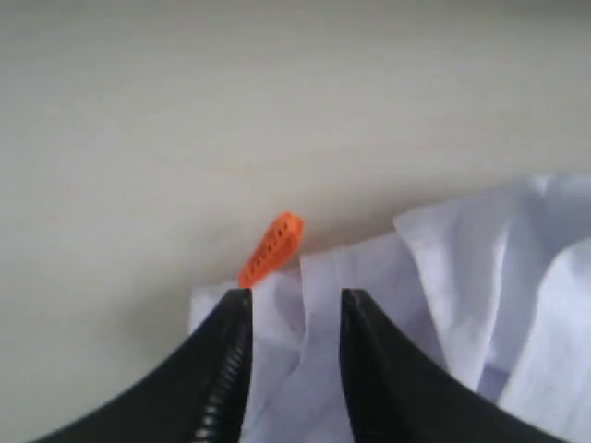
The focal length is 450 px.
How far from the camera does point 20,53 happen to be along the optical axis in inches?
13.66

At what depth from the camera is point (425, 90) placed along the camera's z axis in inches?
10.98

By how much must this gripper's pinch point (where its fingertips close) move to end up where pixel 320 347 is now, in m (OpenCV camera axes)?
(0.013, 0.049, 0.131)

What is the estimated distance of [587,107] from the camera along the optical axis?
0.258 m

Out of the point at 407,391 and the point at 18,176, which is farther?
the point at 18,176

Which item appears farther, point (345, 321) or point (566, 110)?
point (566, 110)

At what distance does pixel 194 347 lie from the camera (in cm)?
8.6

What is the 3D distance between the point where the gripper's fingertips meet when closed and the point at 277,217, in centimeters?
15.7

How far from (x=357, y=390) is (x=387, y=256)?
0.548ft

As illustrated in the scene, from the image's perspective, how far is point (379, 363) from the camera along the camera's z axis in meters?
0.081

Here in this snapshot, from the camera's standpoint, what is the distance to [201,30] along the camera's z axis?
321 mm

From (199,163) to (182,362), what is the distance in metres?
0.226

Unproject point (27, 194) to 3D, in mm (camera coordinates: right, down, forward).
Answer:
(-183, -5, 316)

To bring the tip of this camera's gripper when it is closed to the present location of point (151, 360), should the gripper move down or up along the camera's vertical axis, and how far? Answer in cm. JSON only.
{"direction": "down", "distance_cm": 6.3}

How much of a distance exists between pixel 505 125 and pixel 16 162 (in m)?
0.324

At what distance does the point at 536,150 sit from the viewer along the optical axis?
0.258m

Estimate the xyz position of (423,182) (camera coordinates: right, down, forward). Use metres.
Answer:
(0.076, -0.011, 0.266)

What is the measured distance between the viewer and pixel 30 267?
303 mm

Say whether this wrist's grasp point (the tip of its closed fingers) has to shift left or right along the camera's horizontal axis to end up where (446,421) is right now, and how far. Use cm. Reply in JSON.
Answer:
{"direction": "right", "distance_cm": 1.9}

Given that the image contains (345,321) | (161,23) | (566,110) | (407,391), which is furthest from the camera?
(161,23)

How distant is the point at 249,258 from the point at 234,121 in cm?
9.2

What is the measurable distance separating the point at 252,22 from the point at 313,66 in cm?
5.7

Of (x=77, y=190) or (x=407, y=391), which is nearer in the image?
(x=407, y=391)

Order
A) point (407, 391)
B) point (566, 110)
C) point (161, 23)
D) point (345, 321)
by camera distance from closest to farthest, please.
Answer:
point (407, 391) < point (345, 321) < point (566, 110) < point (161, 23)

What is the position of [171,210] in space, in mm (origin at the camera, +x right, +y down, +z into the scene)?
(-79, 6, 292)

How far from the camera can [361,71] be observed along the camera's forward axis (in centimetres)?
29.0

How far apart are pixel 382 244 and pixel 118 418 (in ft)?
0.693
